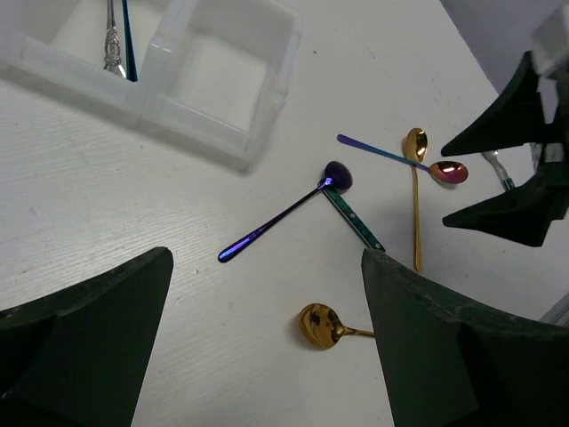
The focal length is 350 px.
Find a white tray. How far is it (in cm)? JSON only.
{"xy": [214, 58], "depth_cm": 42.2}
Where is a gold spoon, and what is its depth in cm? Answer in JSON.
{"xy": [321, 325], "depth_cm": 33.6}
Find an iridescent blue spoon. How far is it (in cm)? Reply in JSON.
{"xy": [339, 180], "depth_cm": 42.1}
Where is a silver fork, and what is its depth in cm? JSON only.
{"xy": [494, 164], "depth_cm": 57.8}
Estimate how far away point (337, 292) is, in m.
0.384
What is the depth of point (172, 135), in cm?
36.9
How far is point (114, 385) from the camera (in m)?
0.101
